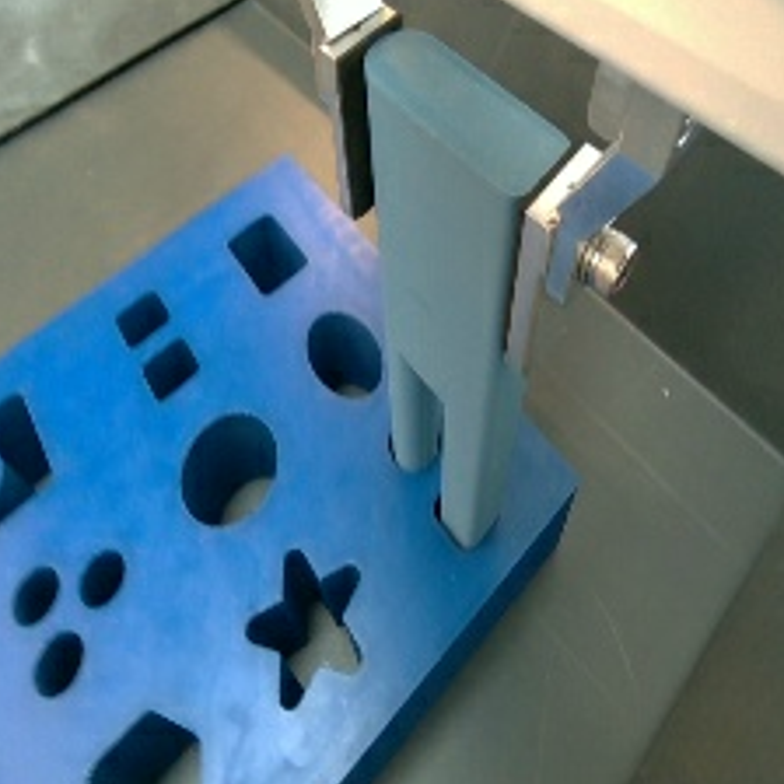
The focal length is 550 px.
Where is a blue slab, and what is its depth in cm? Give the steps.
Position in the image: (127, 628)
Endpoints: (15, 351), (384, 762)
Span in pixels = sqrt((384 - 15)^2 + (762 - 351)^2) = 552 px
Real span ≈ 24.2 cm
Depth = focal length * real span / span in pixels = 550 * 24.2 / 552 = 24.1 cm
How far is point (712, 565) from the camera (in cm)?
27.2
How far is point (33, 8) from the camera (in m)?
0.451
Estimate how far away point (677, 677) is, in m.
0.250
